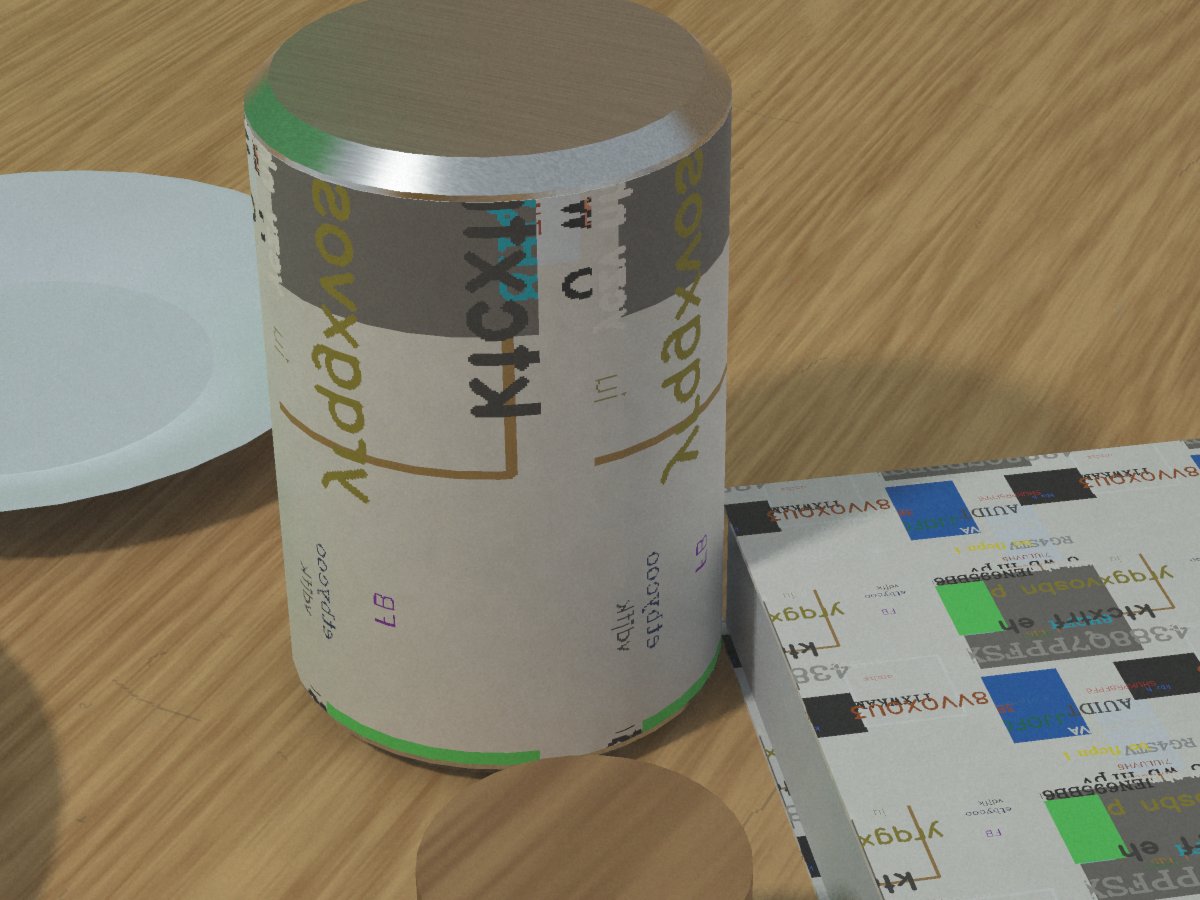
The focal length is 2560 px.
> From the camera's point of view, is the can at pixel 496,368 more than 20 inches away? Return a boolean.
False
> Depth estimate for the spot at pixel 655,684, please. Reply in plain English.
Estimated at 16.3 inches.
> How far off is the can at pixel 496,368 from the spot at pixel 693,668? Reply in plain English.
Just about 3.0 inches.
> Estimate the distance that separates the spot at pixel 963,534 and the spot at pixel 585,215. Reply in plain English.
Around 3.9 inches, point to point.
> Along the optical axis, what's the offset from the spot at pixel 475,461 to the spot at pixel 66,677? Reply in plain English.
The gap is 2.3 inches.
